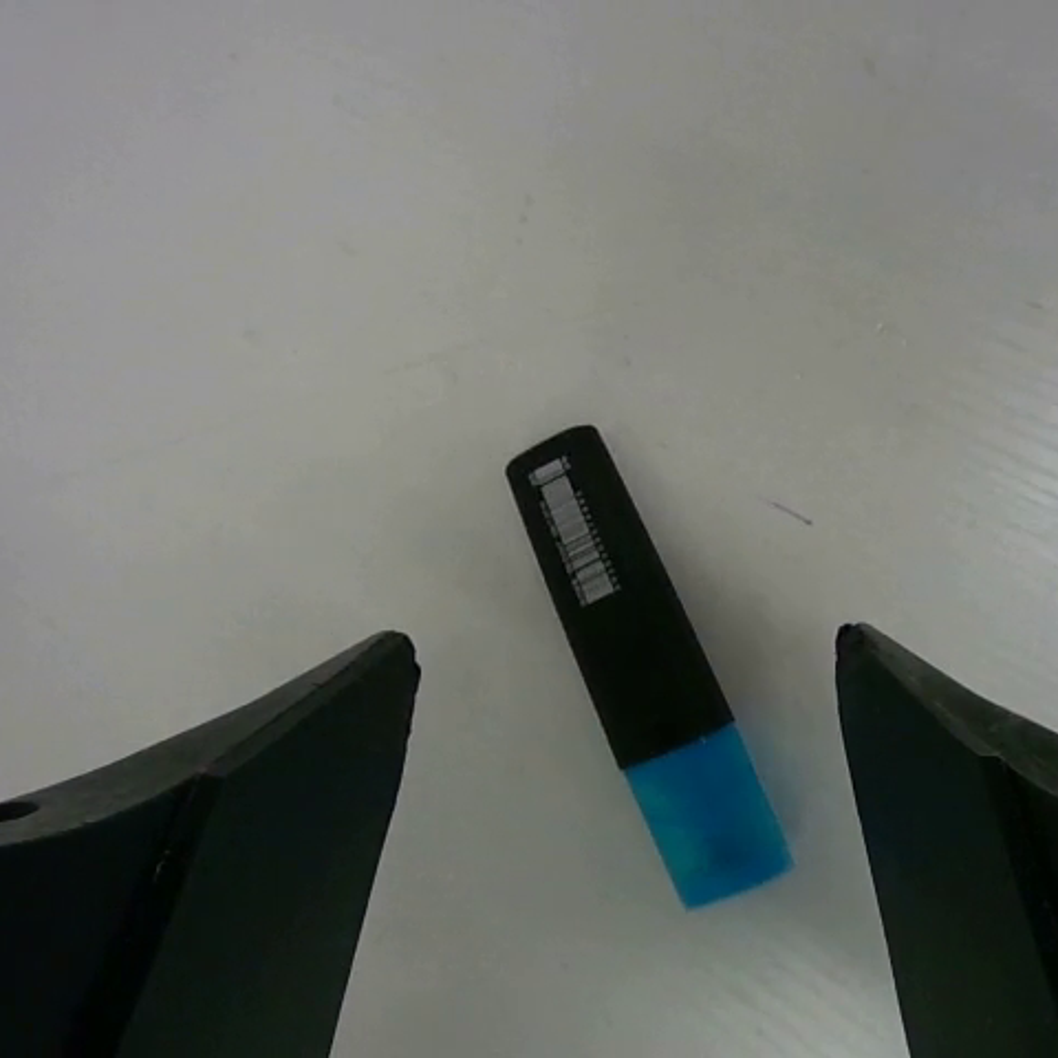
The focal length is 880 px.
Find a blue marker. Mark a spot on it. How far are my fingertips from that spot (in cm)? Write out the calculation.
Where the fingertips would meet: at (624, 648), depth ~ 14.9 cm
Blue marker: at (666, 721), depth ~ 17.5 cm
Ahead = object depth - fingertip depth = 17.5 - 14.9 = 2.6 cm
Right of the fingertips ~ 0.8 cm
Down from the fingertips ~ 1.8 cm
Distance = sqrt(ahead**2 + right**2 + down**2) = sqrt(2.6**2 + 0.8**2 + 1.8**2) = 3.3 cm
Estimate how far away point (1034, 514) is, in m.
0.171
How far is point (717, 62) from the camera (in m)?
0.191
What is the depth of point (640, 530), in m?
0.183
